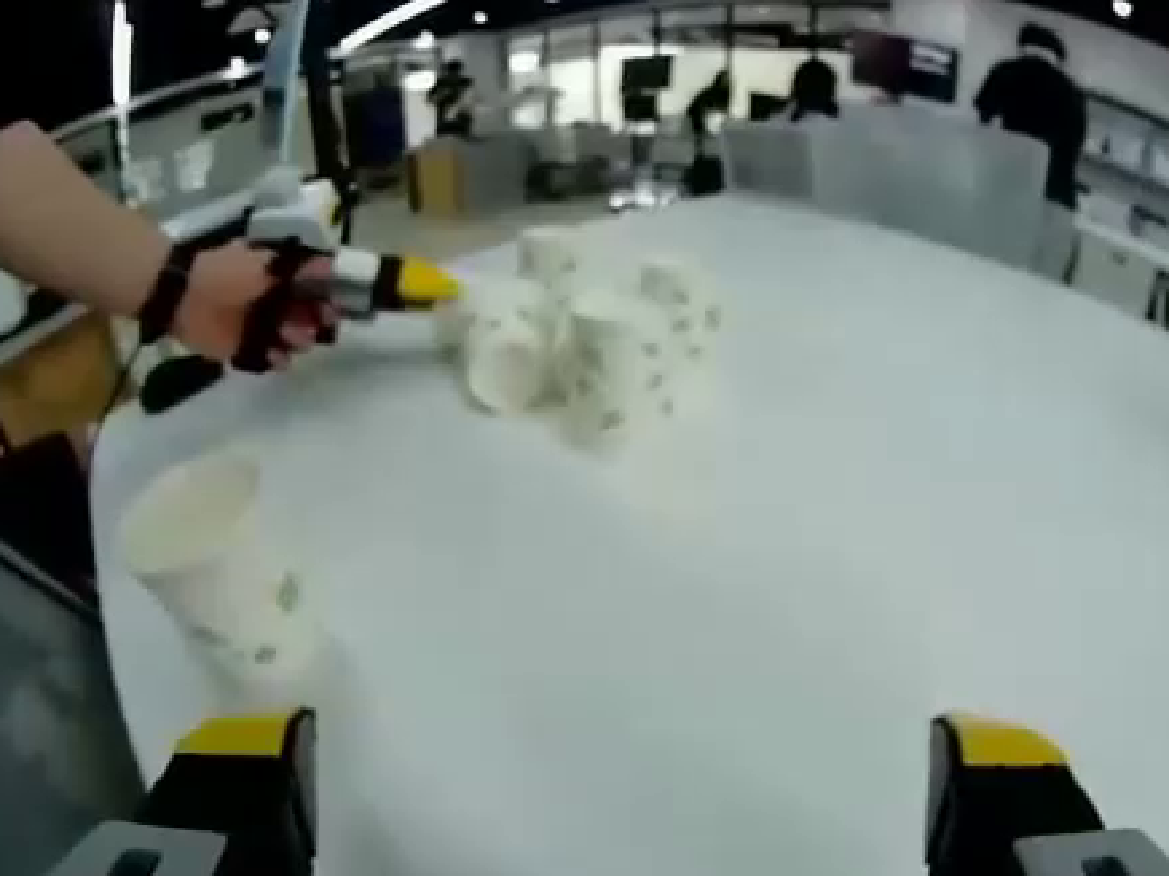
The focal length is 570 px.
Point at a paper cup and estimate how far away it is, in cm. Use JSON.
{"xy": [615, 360], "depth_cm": 29.9}
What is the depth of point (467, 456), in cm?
33.3
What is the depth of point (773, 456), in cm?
32.5
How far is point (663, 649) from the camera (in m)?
0.217
